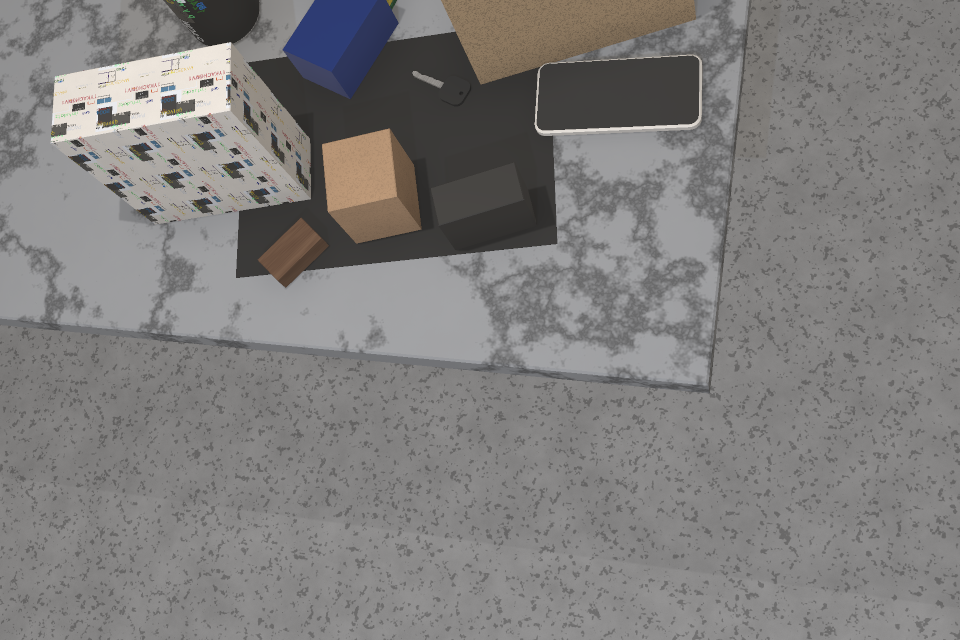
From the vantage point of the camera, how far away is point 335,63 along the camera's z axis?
3.433 ft

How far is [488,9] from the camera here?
962 mm

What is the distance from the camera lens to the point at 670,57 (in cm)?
102.0

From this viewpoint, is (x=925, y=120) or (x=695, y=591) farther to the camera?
(x=925, y=120)

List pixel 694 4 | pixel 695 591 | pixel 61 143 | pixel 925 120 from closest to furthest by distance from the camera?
pixel 61 143 → pixel 694 4 → pixel 695 591 → pixel 925 120

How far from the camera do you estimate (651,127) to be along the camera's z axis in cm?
100.5

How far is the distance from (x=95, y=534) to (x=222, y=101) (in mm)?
1088

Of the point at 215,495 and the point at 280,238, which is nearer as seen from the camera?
the point at 280,238

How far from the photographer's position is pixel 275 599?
169.9 cm

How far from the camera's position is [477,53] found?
101.8 cm

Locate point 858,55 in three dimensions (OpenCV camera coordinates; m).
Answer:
(0.565, -0.395, 1.746)

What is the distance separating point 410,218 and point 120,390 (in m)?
1.017

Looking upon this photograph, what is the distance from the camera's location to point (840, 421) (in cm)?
159.0

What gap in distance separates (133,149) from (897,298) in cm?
109.5

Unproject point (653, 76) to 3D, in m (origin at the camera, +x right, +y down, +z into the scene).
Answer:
(0.151, -0.212, 1.019)

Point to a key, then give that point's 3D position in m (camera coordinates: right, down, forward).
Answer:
[448, 88], at (-0.029, -0.212, 1.069)

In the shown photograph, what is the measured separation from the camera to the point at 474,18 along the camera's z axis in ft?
3.182

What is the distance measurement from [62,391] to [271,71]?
967 mm
